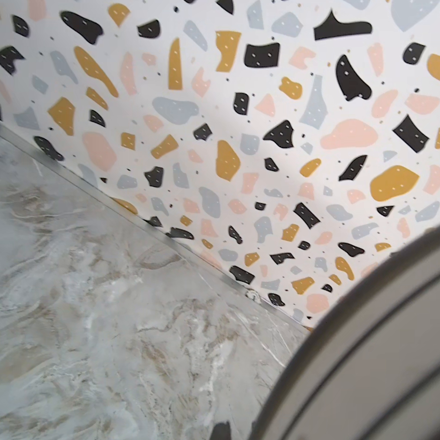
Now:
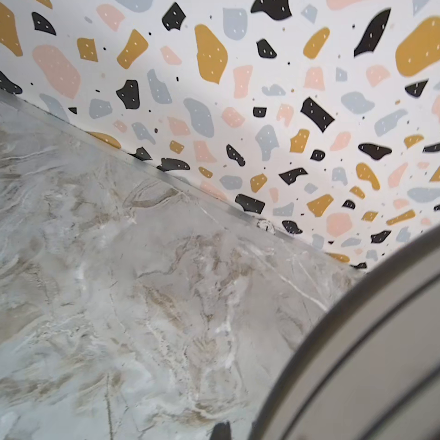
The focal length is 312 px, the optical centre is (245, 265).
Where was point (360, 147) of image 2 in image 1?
[340, 245]
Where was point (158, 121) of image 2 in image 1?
[174, 199]
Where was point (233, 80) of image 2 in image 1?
[242, 180]
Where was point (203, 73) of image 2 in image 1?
[218, 172]
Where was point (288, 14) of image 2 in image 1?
[291, 145]
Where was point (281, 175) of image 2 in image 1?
[272, 256]
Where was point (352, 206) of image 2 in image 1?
[330, 289]
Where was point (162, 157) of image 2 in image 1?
[171, 226]
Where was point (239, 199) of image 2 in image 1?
[233, 269]
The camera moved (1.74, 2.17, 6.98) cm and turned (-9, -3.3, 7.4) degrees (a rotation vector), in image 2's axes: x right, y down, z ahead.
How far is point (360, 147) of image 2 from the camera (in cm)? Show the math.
Match in image 1: (340, 245)
Lens distortion: small, but non-square pixels can throw off triangulation
Estimated depth ≈ 47.2 cm
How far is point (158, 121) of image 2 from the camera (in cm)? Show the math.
Match in image 1: (174, 199)
Lens distortion: small, but non-square pixels can throw off triangulation
Estimated depth ≈ 46.5 cm
